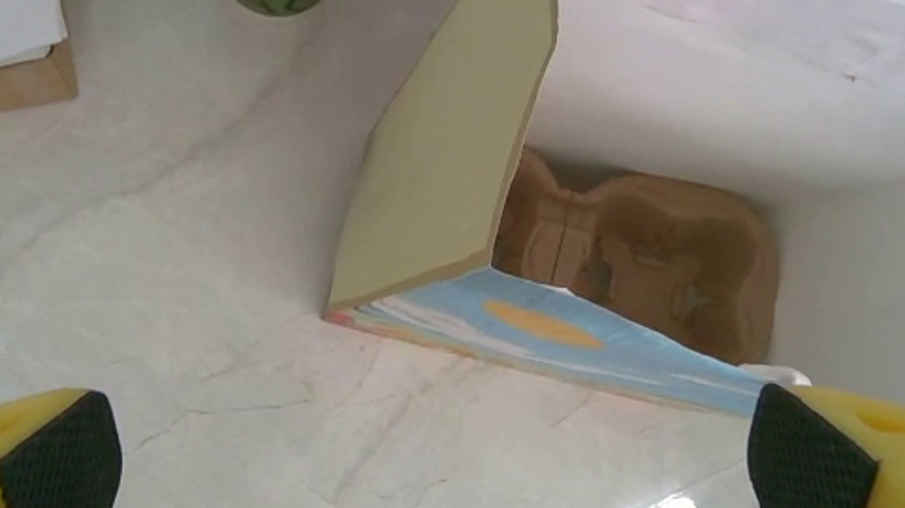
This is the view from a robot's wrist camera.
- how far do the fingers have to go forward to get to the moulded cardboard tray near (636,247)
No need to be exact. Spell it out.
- eleven inches
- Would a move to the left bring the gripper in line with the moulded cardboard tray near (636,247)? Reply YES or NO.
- NO
